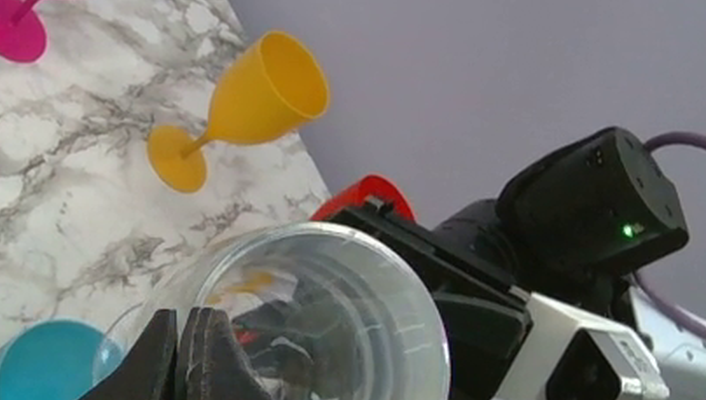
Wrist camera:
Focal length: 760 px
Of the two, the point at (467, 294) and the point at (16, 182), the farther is the point at (16, 182).
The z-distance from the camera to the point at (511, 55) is 846 mm.
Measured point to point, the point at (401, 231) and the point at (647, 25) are 519 mm apart.
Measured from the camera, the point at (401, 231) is 368 mm away.
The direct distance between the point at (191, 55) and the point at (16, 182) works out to 309 mm.
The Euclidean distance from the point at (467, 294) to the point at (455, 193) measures 572 mm.
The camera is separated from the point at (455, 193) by 908 mm.
